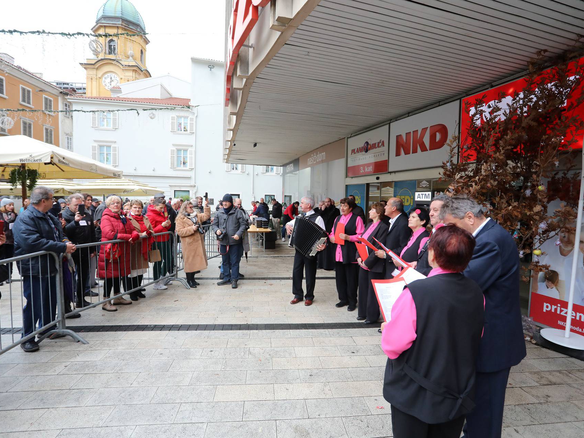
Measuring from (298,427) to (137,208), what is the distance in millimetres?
4991

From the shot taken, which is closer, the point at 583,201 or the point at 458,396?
the point at 458,396

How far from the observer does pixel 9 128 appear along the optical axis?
63.3ft

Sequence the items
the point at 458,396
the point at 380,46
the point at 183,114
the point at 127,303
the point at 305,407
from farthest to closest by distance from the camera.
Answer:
the point at 183,114 → the point at 127,303 → the point at 380,46 → the point at 305,407 → the point at 458,396

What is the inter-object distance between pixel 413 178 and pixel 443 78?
2.50 metres

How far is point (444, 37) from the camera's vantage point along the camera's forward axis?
387 centimetres

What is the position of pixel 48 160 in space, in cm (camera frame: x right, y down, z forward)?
(-382, -92, 535)

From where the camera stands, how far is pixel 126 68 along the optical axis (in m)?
38.9

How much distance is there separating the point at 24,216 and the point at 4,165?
13.6ft

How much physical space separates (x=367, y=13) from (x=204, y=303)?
5.10 m

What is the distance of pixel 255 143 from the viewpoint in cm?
1258

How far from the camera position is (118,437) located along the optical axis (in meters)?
2.60

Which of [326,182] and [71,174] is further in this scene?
[326,182]

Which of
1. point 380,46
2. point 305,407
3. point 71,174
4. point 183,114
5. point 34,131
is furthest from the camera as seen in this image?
point 183,114

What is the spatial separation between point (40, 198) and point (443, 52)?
5.48 metres

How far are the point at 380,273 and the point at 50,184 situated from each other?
45.9ft

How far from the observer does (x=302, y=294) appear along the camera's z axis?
6.16 m

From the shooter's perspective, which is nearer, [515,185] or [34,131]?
[515,185]

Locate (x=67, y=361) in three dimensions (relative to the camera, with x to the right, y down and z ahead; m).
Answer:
(-2.54, 1.62, 3.85)

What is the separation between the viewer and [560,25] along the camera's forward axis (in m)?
3.49

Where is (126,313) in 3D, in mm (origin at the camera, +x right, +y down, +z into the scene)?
(-2696, 1545, 5521)

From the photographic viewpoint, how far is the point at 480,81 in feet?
17.3

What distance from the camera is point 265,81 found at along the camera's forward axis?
567cm
